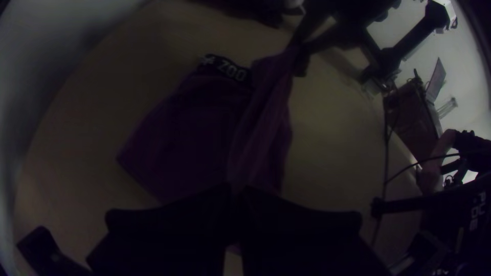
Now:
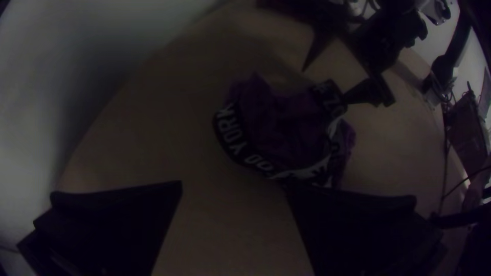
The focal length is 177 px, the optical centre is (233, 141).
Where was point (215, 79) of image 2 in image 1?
[134, 88]
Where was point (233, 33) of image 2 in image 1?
[156, 33]
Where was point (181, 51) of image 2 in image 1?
[104, 57]
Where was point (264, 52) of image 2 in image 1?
[185, 53]
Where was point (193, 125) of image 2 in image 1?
[116, 142]
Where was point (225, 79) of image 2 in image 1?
[144, 87]
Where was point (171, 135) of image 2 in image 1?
[98, 155]
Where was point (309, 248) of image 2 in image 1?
on the gripper
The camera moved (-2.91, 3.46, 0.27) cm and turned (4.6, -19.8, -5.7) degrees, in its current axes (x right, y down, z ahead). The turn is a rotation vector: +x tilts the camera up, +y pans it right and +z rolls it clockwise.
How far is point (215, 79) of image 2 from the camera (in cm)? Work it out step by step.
Same point in image 1: (134, 88)
Lens distortion: too large to triangulate
Depth ≈ 31.7 cm
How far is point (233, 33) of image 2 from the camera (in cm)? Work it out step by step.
Same point in image 1: (156, 33)
Lens distortion: too large to triangulate
Depth ≈ 37.5 cm
